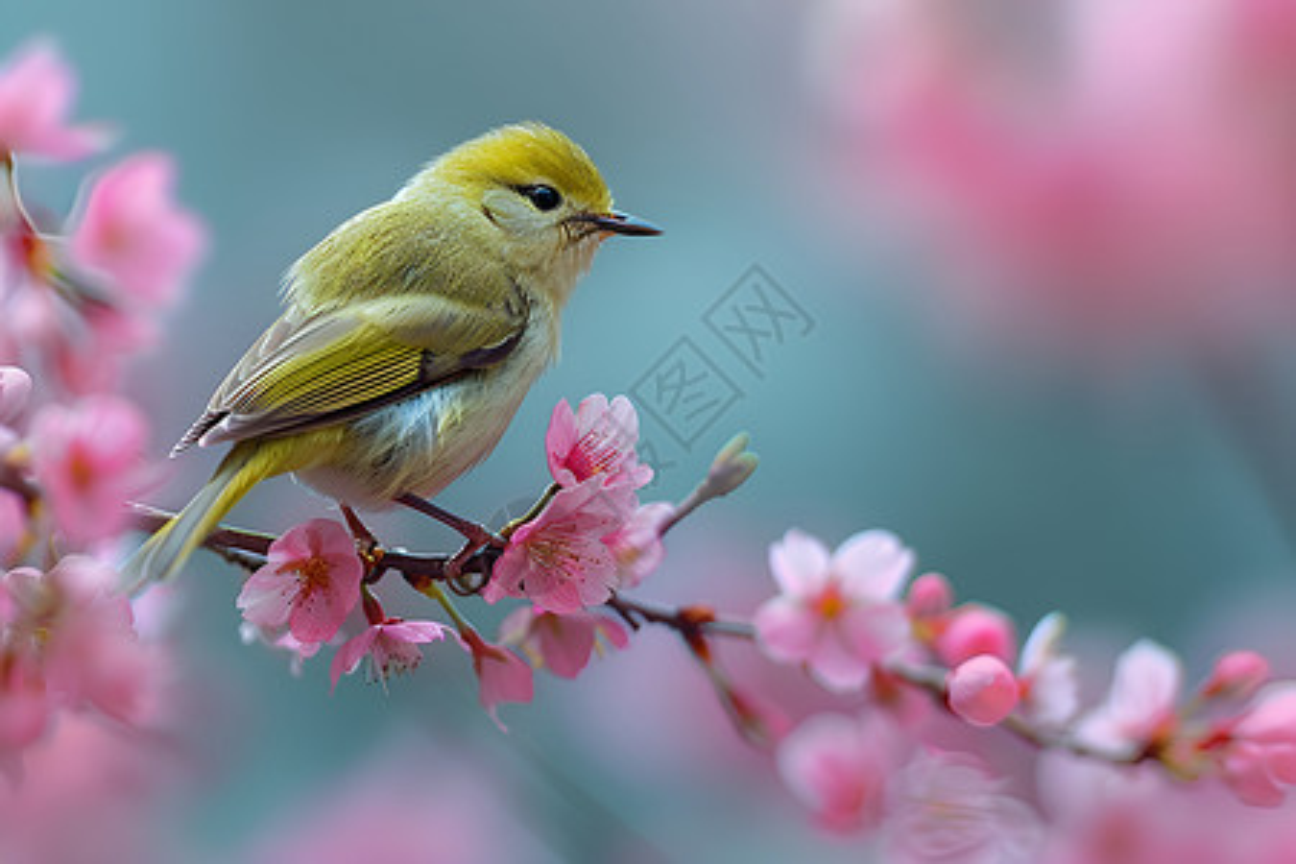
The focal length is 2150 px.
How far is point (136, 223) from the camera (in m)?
0.321
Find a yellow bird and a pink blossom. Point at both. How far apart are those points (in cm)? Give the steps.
Yellow bird: at (407, 338), depth ≈ 33.6 cm
Pink blossom: at (836, 606), depth ≈ 32.8 cm
Offset in the image plane ≈ 7.8 cm
Depth offset = 33.6 − 32.8 = 0.8 cm
Straight-line distance = √(offset in the image plane² + depth offset²) = √(7.8² + 0.8²) = 7.8 cm
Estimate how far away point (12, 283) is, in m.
0.301
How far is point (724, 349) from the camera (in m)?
0.316
